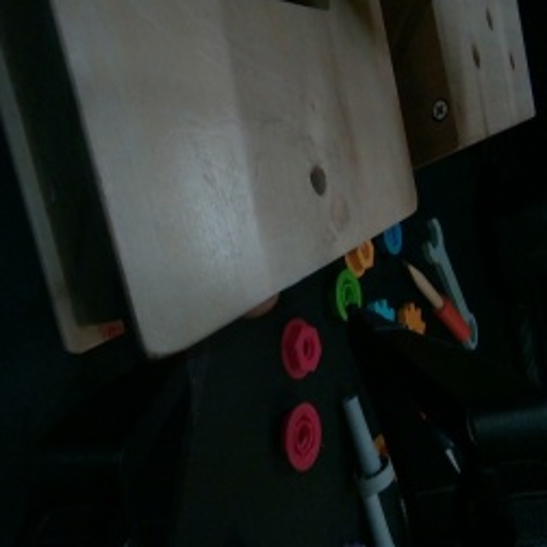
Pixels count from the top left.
The nearer to the camera, of the spot at 18,150 and the spot at 57,461, is the spot at 57,461.
As far as I can tell, the spot at 535,443 is 2.8in from the camera.
The depth at the spot at 500,417 is 2.8in.
The spot at 46,472 appears at a camera distance of 2.7in.
The spot at 105,456 has a depth from the camera of 2.7in.
In this image, the depth of the spot at 107,461 is roughly 2.7in.
The estimated distance from the spot at 18,150 to the spot at 500,417 is 7.3in.
